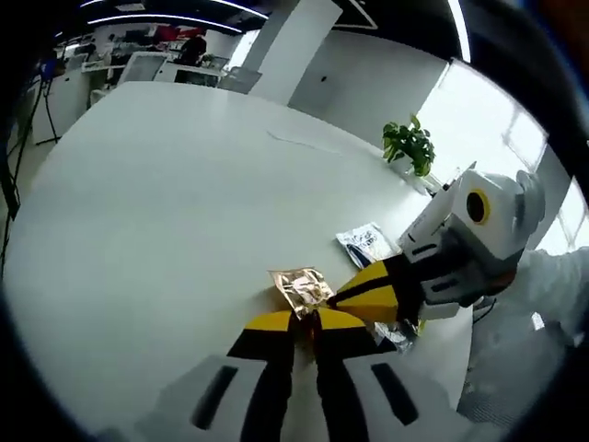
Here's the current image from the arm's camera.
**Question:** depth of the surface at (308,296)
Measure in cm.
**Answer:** roughly 12.9 centimeters

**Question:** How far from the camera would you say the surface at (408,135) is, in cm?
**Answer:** roughly 88.0 centimeters

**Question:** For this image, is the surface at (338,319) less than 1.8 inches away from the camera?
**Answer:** no

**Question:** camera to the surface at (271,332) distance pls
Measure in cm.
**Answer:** roughly 7.8 centimeters

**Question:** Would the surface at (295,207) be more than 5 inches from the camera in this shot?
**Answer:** yes

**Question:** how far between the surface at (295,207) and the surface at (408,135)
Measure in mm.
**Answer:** roughly 1000 millimeters

